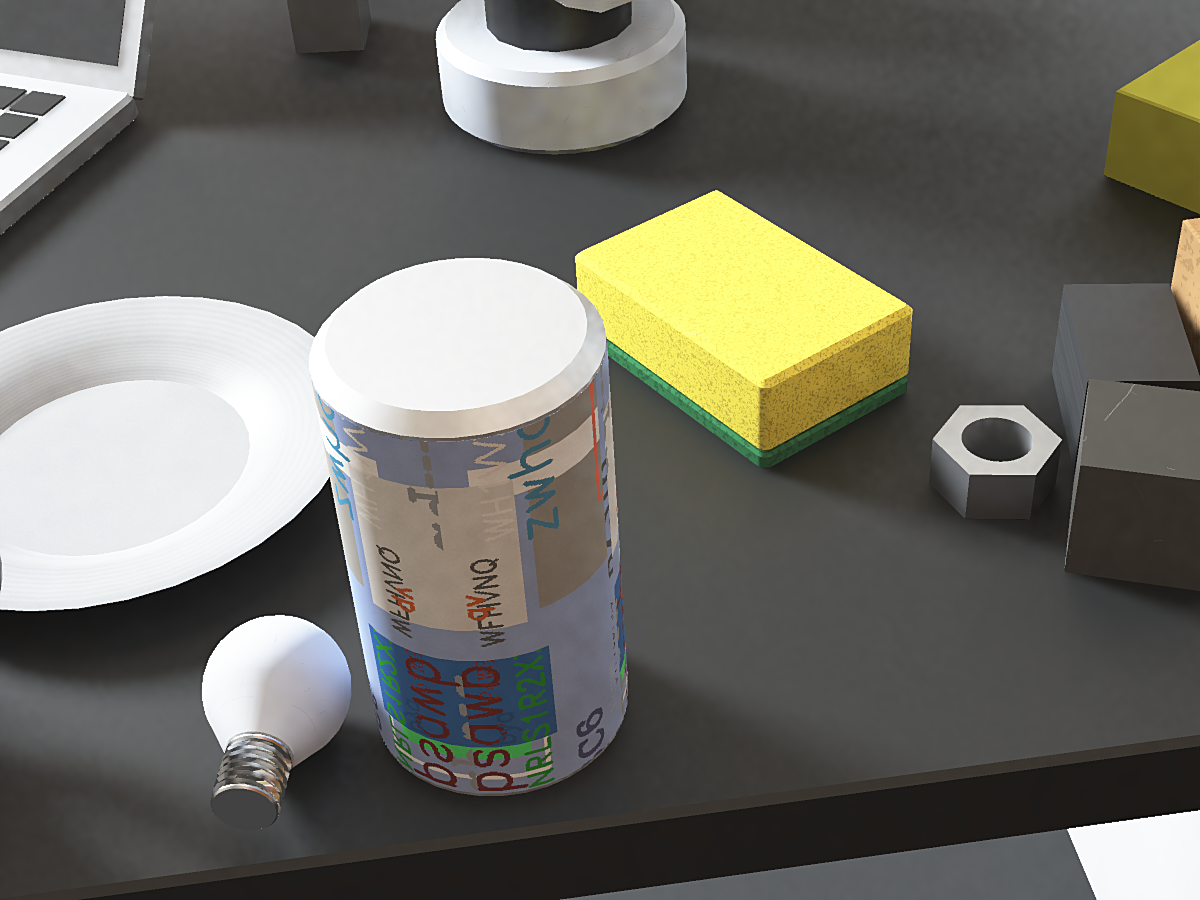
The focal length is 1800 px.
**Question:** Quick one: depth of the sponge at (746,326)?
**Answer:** 21.4 in

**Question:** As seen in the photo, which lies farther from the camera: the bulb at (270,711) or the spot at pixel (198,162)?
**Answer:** the spot at pixel (198,162)

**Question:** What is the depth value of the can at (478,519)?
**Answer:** 15.3 in

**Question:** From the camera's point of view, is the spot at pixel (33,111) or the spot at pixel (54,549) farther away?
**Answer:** the spot at pixel (33,111)

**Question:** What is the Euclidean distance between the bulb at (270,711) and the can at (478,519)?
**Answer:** 3.4 in

